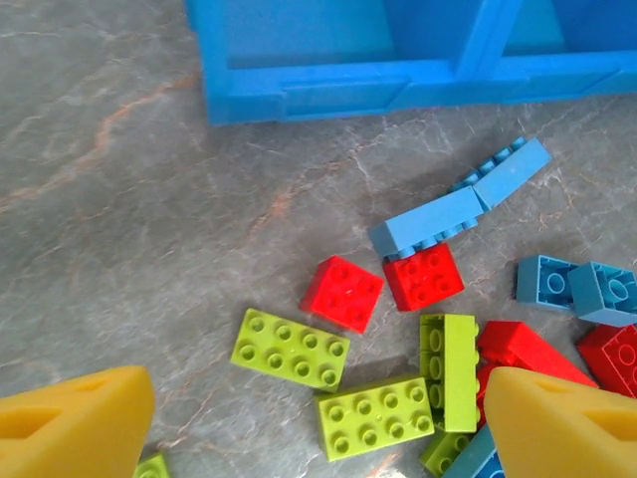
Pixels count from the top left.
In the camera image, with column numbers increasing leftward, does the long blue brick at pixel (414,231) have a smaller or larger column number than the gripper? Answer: smaller
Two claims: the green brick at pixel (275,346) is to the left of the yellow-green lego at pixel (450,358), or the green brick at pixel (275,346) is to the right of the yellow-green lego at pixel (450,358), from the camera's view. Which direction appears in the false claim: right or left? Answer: right
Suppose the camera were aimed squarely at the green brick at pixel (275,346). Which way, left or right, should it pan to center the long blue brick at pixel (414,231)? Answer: right
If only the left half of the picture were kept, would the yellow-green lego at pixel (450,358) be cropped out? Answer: yes
